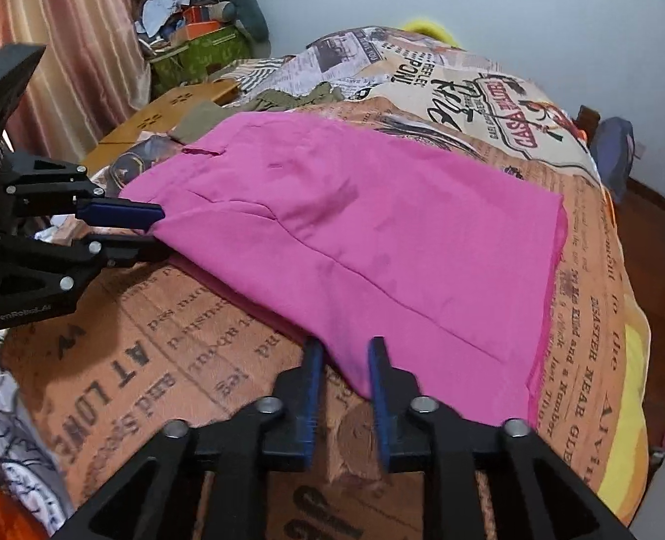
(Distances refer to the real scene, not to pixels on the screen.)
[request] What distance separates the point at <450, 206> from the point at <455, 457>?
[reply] 8.0 inches.
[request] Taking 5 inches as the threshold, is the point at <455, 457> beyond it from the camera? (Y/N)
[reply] N.
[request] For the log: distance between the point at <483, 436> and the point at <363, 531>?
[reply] 2.6 inches.
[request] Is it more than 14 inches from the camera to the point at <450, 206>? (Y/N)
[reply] N.
